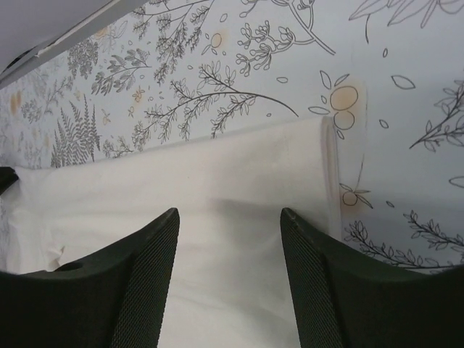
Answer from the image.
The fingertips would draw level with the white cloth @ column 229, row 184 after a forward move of 3 centimetres.
